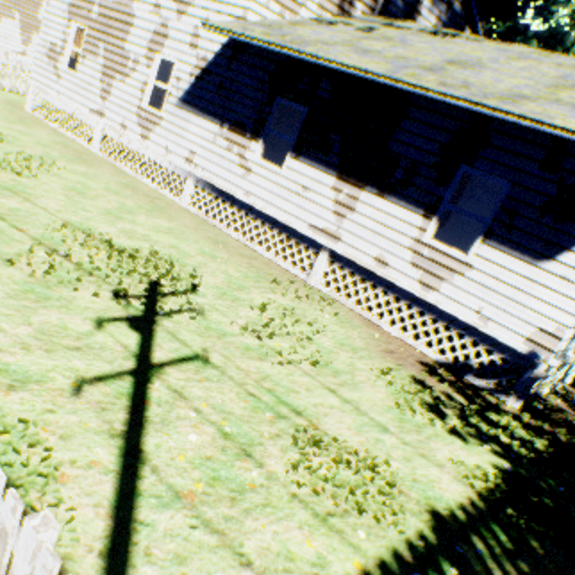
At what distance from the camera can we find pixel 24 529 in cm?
240

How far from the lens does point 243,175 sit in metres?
15.1

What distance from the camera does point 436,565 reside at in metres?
5.65

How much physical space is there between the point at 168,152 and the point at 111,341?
35.4 feet

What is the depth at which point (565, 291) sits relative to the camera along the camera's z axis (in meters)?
10.8

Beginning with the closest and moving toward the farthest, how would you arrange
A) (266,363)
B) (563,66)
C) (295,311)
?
(266,363), (295,311), (563,66)

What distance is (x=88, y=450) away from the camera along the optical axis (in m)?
4.96

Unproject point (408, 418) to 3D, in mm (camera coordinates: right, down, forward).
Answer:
(1738, 2002, 8763)

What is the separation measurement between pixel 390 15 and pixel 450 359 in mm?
12352

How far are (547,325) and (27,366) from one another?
890 centimetres

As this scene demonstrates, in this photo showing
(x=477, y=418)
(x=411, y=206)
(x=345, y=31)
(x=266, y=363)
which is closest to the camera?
(x=266, y=363)

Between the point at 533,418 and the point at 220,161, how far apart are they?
31.6 ft

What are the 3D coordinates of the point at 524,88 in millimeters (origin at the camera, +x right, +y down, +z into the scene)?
(4276, -3630, 11880)

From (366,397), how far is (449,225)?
14.8m

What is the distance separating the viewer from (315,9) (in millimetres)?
16822

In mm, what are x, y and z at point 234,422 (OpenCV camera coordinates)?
(-642, 1596, 6551)

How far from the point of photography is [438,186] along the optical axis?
12.1m

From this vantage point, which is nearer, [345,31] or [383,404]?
[383,404]

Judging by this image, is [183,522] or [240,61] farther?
[240,61]

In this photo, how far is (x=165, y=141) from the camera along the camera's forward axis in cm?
1688

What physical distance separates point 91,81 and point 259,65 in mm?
7337

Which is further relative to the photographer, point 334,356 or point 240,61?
point 240,61

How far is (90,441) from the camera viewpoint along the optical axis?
5090 mm
